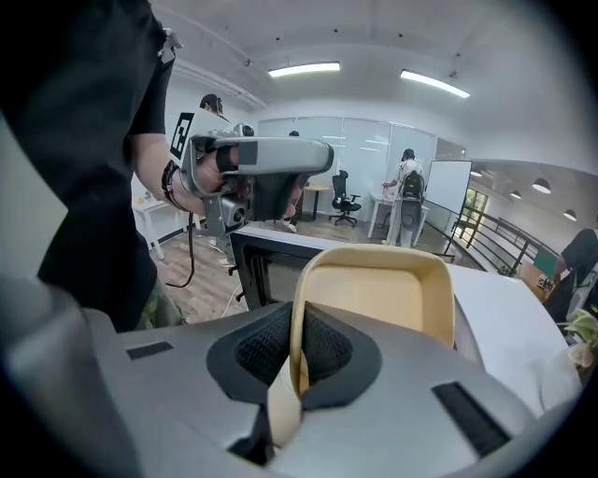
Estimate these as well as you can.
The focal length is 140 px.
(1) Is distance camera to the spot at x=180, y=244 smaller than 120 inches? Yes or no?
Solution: yes
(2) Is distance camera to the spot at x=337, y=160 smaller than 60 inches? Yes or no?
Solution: no
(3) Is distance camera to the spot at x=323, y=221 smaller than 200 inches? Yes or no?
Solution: yes
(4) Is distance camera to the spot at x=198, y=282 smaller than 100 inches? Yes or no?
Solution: yes
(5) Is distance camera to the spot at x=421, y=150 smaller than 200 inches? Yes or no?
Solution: yes
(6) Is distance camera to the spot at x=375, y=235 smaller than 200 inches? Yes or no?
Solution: yes
